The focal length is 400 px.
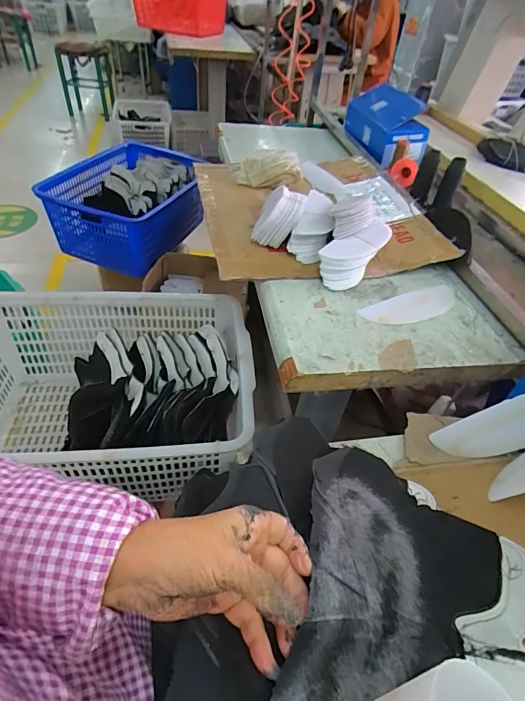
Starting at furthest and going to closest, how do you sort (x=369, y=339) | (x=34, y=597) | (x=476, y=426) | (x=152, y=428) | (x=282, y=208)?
1. (x=282, y=208)
2. (x=152, y=428)
3. (x=369, y=339)
4. (x=476, y=426)
5. (x=34, y=597)

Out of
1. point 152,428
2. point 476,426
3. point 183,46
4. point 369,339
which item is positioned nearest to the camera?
point 476,426

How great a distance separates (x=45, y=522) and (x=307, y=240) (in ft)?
2.14

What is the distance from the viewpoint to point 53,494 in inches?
10.68

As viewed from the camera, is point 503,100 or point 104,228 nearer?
point 104,228

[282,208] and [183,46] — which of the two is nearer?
[282,208]

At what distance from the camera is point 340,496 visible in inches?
14.58

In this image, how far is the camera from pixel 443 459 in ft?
1.81

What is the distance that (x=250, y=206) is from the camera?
36.88 inches

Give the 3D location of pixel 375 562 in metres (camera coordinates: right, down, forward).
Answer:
(0.088, 0.166, 0.315)

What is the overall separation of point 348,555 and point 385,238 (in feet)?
2.07

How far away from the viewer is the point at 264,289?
718 millimetres

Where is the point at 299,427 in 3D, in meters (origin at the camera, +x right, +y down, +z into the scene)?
(0.046, 0.096, 0.508)

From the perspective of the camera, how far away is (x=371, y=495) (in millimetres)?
384

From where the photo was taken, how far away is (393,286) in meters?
0.77

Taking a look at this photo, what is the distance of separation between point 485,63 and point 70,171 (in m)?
1.53

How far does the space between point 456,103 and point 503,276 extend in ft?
3.67

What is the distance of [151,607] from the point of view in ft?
0.83

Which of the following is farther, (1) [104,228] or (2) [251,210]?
(1) [104,228]

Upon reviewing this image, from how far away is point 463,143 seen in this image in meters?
1.17

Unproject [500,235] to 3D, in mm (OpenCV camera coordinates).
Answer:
(545, -262, 921)

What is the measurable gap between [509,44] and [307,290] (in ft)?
4.40
